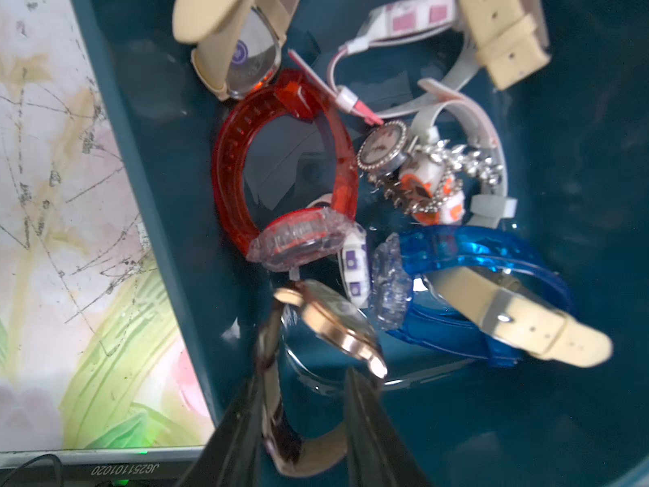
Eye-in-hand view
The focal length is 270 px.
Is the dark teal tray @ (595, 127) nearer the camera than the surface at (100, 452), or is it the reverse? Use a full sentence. Out of the dark teal tray @ (595, 127) and the surface at (100, 452), closest to the camera is the dark teal tray @ (595, 127).
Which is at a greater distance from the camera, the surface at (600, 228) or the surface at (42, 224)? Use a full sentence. Of the surface at (600, 228) and the surface at (42, 224), the more remote from the camera is the surface at (42, 224).
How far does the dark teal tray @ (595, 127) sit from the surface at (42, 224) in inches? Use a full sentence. In the real scene, the surface at (42, 224) and the dark teal tray @ (595, 127) are separated by 10.4 in, point to point.
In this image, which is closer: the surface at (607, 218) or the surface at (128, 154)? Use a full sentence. Checking the surface at (607, 218) against the surface at (128, 154), the one with less depth is the surface at (128, 154).
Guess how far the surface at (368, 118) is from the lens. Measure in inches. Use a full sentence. The distance from the camera to the surface at (368, 118) is 4.8 in.
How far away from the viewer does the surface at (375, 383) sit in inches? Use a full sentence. From the look of it, the surface at (375, 383) is 4.1 in from the camera.
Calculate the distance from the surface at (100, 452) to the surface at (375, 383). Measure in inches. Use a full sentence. distance from the surface at (100, 452) to the surface at (375, 383) is roughly 8.0 in
